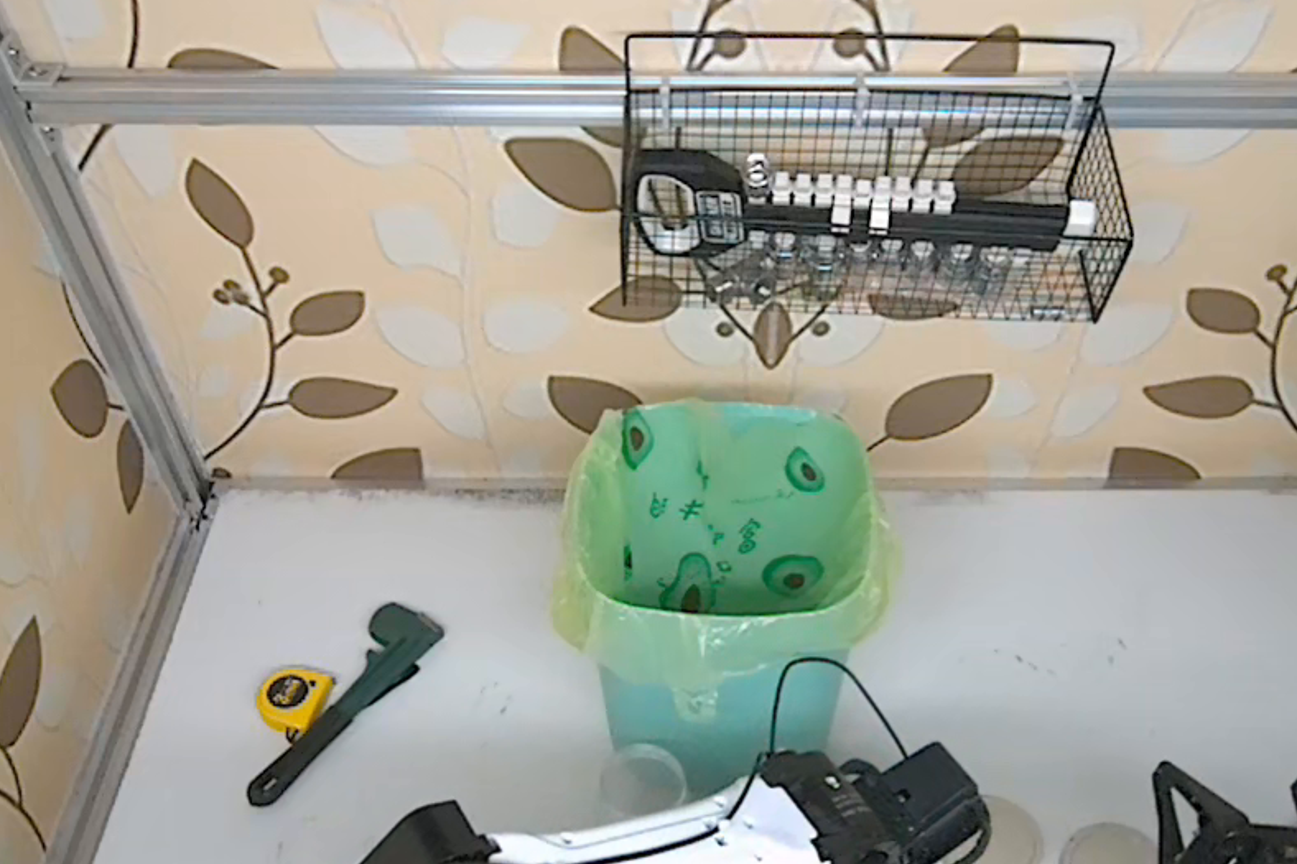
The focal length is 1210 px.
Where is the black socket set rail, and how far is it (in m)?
(705, 199), 0.840 m
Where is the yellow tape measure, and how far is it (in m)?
(288, 698), 1.036 m
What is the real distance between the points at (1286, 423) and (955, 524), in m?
0.34
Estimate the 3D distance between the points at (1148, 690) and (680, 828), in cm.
65.5
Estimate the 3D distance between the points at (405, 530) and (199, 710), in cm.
26.7
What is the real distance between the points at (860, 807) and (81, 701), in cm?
77.4
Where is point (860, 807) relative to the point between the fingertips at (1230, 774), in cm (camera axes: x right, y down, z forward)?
-23.2, 0.6, -8.1
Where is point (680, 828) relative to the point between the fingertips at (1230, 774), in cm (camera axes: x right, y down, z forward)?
-32.7, 0.5, -15.2
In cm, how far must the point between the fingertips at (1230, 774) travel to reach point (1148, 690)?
36.8
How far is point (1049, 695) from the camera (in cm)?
107.1
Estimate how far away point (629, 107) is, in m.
0.92
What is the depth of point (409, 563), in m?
1.22
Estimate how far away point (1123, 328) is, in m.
1.12
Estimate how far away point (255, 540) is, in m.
1.22
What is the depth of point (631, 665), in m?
0.81
